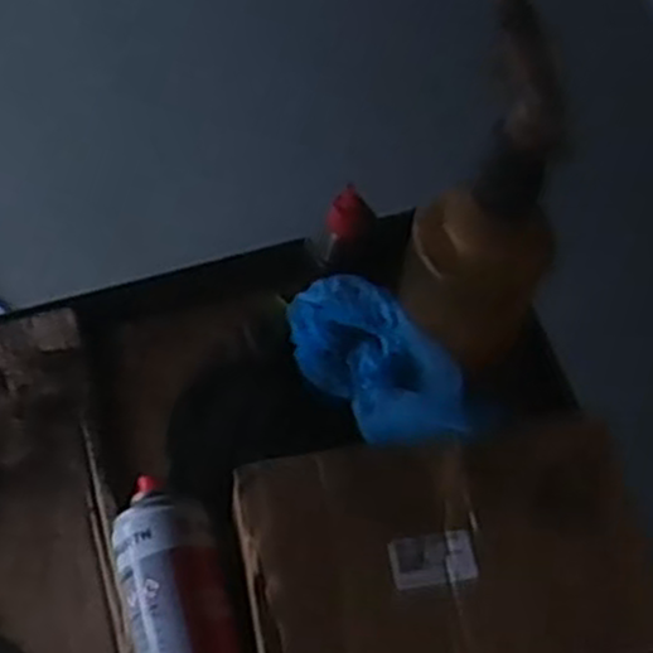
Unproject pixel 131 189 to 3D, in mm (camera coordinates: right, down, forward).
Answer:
(-358, -251, 1803)

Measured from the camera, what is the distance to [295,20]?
5.450 ft

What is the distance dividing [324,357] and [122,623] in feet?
0.744

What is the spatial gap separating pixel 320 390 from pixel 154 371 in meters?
0.133

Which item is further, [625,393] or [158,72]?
[158,72]

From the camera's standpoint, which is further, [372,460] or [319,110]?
[319,110]

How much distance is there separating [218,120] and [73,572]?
1.210m

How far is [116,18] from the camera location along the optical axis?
180.8 centimetres

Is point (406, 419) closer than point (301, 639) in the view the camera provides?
No

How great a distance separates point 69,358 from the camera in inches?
27.61

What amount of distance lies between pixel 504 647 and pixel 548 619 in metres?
0.031

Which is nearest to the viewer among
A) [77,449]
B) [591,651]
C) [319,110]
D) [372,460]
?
[591,651]

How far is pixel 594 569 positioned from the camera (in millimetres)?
588

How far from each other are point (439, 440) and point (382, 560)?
84mm

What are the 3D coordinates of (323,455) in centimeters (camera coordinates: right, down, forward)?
(-0.2, 8.1, 61.1)

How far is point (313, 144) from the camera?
1650 mm

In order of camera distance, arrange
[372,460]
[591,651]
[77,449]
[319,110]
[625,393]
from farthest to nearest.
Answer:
1. [319,110]
2. [625,393]
3. [77,449]
4. [372,460]
5. [591,651]

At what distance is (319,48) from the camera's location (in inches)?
64.57

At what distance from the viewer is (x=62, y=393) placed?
69.7cm

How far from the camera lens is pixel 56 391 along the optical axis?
698mm

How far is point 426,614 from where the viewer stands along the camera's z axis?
1.883ft

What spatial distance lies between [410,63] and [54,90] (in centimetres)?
71.5

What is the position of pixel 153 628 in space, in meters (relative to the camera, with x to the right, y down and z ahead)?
(-0.104, 0.181, 0.577)
